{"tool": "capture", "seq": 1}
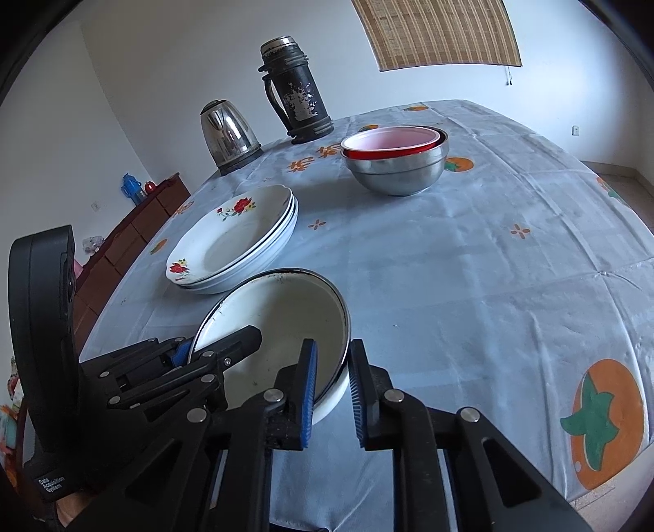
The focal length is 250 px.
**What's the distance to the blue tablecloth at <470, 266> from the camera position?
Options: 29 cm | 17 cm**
17 cm

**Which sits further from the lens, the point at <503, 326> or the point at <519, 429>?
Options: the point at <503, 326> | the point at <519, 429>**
the point at <503, 326>

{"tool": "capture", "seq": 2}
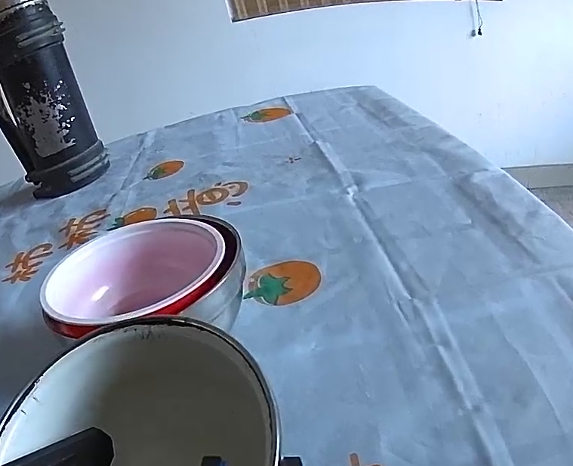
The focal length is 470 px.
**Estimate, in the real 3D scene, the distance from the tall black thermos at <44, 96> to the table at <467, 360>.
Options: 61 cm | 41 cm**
61 cm

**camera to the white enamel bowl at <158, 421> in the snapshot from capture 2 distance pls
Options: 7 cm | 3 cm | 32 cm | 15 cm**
15 cm

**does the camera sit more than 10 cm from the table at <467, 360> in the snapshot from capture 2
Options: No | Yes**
Yes

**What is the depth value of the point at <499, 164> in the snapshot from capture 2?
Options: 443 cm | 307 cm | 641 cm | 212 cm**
212 cm

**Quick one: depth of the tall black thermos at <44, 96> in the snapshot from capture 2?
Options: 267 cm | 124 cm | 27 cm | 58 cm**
58 cm

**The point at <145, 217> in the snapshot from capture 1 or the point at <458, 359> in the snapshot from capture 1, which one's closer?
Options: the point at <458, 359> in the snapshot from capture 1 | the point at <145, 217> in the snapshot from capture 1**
the point at <458, 359> in the snapshot from capture 1

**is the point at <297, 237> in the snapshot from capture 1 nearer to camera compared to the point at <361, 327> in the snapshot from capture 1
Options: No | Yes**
No

